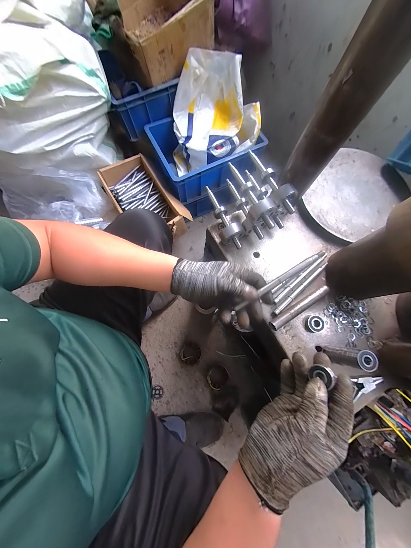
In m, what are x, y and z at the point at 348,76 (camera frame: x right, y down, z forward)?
(0.161, -0.224, 0.211)

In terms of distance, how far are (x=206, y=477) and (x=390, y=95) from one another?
111.7 centimetres

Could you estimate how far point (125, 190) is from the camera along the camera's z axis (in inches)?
29.59

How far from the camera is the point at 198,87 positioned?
26.51 inches

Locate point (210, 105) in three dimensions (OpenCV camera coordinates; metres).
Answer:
(0.019, -0.678, 0.750)

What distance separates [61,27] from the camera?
52.9cm

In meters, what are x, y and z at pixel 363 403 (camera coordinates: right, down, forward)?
(0.289, 0.237, 0.342)

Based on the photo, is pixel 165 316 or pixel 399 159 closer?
pixel 399 159

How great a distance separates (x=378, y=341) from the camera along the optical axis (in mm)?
373

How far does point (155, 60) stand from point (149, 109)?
13.0 centimetres

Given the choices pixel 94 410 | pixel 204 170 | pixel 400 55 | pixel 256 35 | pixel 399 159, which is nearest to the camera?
pixel 400 55

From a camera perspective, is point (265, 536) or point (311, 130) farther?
point (311, 130)

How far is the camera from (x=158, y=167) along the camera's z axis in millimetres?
923

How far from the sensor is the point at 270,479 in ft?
0.655

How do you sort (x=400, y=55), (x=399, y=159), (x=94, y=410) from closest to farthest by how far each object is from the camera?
1. (x=400, y=55)
2. (x=94, y=410)
3. (x=399, y=159)

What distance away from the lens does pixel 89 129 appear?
64.1 cm

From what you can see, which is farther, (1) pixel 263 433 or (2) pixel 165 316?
(2) pixel 165 316

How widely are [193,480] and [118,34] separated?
1090mm

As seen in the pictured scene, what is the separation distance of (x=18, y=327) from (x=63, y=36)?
81.0 cm

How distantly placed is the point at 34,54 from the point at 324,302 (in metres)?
0.908

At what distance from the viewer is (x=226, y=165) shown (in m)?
0.712

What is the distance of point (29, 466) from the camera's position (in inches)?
6.60

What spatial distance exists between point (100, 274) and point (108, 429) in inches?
9.32
